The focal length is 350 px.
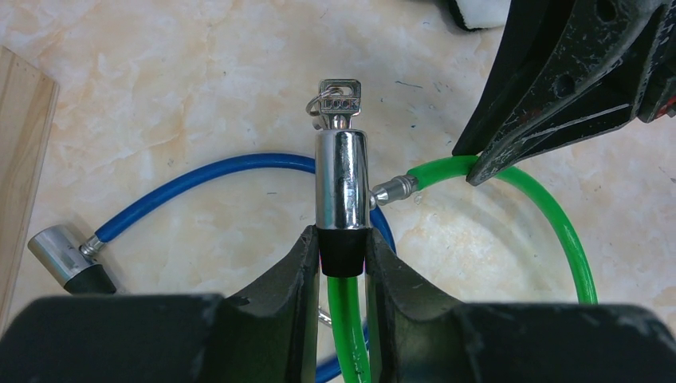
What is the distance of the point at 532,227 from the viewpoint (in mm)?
292

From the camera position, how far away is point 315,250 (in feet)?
0.399

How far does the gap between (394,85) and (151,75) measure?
204 millimetres

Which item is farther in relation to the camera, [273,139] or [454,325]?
[273,139]

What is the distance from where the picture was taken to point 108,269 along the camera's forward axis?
251 millimetres

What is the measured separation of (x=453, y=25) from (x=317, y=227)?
275mm

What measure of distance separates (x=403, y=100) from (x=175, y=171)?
0.198 metres

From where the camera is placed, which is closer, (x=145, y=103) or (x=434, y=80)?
(x=145, y=103)

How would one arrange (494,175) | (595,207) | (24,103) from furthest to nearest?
(595,207)
(24,103)
(494,175)

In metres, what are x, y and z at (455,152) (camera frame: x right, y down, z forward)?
(0.063, -0.022, 0.194)

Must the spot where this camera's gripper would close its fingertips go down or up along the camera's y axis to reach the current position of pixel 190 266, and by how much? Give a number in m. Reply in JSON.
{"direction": "down", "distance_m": 0.037}

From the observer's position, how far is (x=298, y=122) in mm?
288

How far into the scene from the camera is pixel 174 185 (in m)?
0.257

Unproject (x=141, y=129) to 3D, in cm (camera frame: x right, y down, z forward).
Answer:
(-16.2, -4.9, 27.3)

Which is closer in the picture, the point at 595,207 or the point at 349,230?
the point at 349,230

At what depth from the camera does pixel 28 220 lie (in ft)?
0.823

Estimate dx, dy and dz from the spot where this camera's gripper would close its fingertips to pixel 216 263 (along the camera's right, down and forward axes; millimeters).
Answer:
(-96, 35, 111)

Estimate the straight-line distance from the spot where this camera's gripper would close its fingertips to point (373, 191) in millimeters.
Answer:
25

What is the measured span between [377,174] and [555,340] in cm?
25.8

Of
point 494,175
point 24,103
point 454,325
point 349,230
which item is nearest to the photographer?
point 454,325

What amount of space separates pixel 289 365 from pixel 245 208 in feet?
0.700

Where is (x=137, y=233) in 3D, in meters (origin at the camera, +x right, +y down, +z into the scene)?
(-0.156, 0.032, 0.258)

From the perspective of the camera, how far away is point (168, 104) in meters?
0.279

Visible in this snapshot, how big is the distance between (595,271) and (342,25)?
0.307m

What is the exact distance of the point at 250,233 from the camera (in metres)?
0.267

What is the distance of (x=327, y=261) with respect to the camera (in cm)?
13.5

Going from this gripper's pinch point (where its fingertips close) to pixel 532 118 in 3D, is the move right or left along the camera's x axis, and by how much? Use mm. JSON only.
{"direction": "right", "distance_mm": 80}
